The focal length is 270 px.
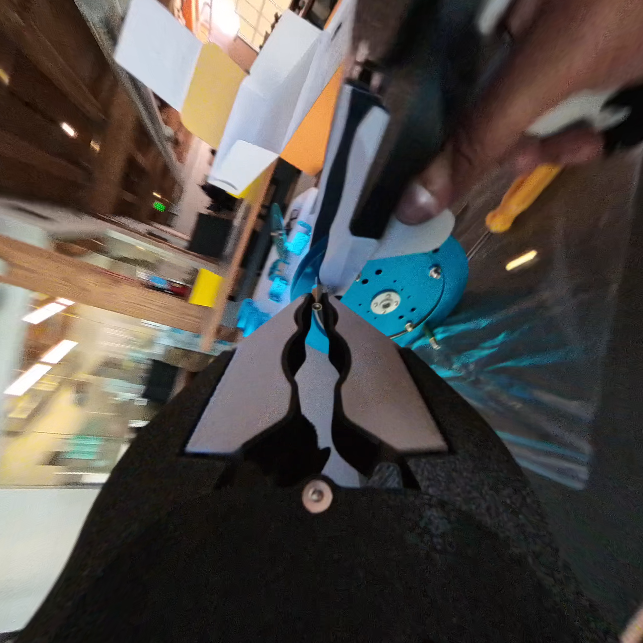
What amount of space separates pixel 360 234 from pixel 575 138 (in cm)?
9.7

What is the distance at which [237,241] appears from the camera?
134.0cm

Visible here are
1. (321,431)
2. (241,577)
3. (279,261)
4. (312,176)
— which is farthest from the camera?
(312,176)

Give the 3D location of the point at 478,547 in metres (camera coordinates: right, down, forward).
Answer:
(0.026, 0.038, 0.045)

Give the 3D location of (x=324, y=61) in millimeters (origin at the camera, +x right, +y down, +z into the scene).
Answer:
(7, -562, 583)

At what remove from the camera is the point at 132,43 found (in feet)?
3.03

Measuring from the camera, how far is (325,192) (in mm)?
145

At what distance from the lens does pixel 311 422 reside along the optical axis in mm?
326

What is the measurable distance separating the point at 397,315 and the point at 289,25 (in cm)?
81.7

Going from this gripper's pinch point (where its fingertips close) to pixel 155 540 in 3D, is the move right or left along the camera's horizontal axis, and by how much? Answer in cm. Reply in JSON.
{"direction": "left", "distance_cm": 2.8}

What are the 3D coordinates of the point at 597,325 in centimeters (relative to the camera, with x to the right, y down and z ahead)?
(13.7, 0.2, 13.4)

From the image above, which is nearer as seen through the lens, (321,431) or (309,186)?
(321,431)

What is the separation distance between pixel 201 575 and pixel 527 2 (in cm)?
15.3

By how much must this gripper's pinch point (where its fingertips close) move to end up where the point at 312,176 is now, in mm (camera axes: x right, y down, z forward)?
(-20, -314, 458)

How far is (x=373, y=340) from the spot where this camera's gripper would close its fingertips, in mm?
61

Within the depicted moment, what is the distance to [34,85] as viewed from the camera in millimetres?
3603

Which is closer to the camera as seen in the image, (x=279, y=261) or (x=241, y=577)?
(x=241, y=577)

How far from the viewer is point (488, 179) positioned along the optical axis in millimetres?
215

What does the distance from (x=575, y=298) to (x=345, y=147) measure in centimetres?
14.4

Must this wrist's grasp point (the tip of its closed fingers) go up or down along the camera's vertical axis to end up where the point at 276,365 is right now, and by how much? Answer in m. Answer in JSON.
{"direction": "down", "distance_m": 0.029}

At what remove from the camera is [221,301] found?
1327mm

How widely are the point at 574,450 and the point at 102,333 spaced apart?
16.333 feet

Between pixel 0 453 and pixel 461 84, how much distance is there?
5.85 metres

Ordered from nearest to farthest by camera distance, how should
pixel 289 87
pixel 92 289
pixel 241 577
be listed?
pixel 241 577 → pixel 289 87 → pixel 92 289

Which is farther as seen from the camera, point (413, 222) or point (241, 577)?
point (413, 222)

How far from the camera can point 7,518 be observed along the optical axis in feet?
12.29

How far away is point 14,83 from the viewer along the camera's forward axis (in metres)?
3.31
